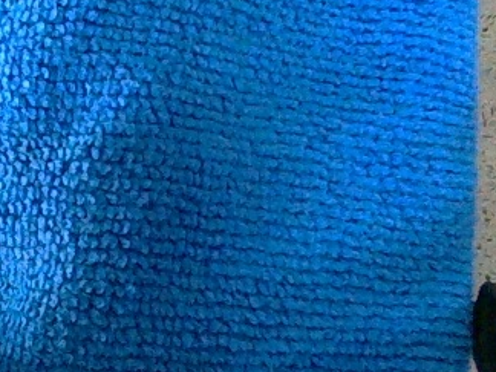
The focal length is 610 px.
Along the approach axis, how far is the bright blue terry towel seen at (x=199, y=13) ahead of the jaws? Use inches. Approx. 0.3 in.
